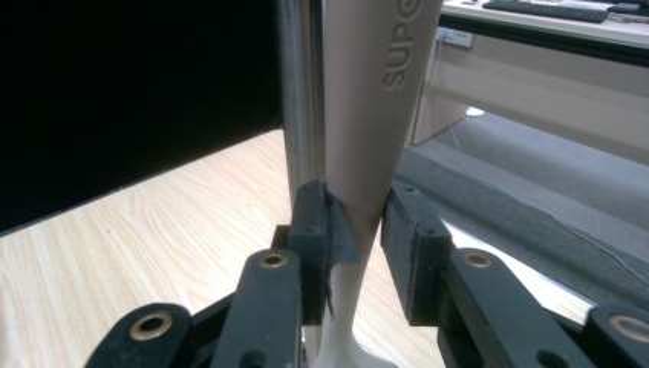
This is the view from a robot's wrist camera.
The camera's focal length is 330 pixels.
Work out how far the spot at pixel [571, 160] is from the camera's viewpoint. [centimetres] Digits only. 210.7
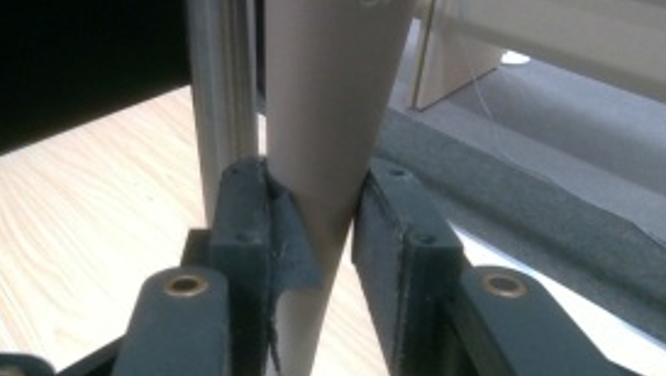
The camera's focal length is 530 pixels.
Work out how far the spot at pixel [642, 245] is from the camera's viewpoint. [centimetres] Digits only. 175.8
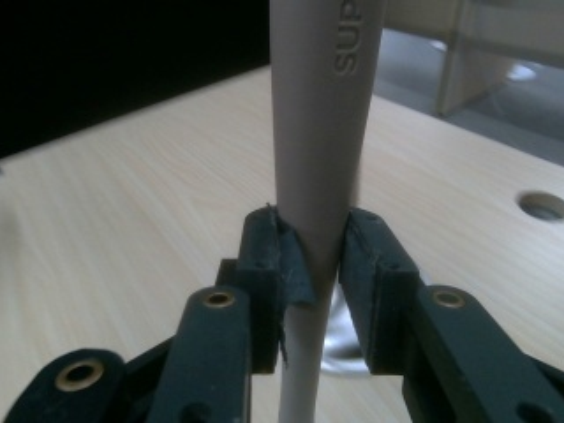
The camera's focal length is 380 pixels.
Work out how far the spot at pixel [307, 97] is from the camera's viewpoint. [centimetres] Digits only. 7.2
